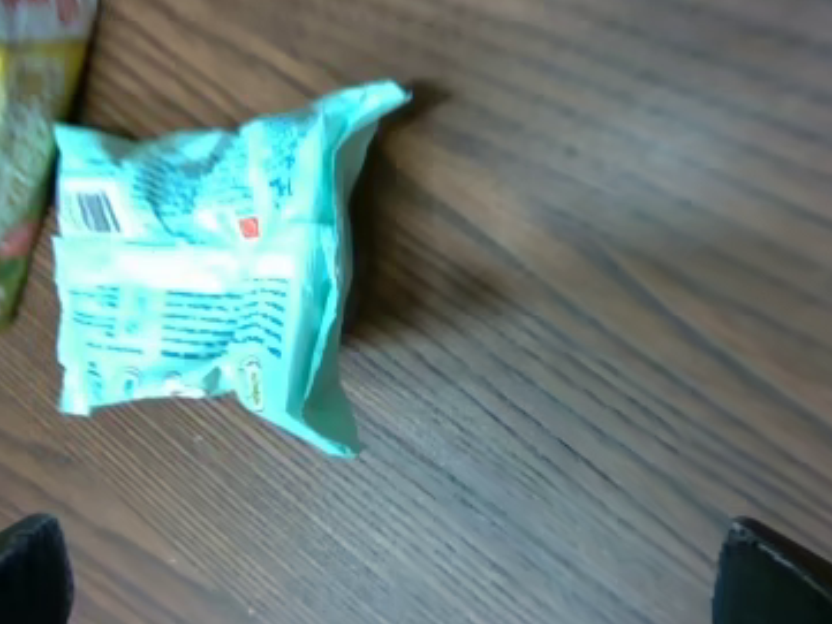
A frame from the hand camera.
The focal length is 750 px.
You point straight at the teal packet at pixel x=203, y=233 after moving forty-seven millimetres to the left and five millimetres up.
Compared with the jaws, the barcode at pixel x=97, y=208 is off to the left.
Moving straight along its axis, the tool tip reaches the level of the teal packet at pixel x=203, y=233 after one hundred three millimetres.
